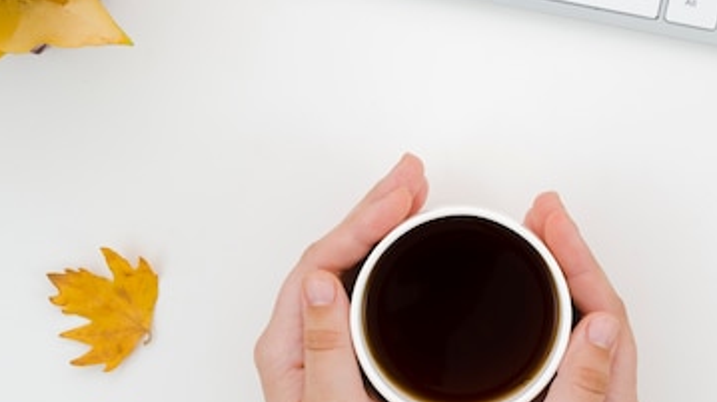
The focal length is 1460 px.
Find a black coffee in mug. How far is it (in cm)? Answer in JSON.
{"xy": [460, 313], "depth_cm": 57.0}
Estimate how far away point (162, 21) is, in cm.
59.5
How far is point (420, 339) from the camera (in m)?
0.57
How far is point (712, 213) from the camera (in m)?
0.59
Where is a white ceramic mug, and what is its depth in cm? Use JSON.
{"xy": [534, 367], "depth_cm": 54.9}
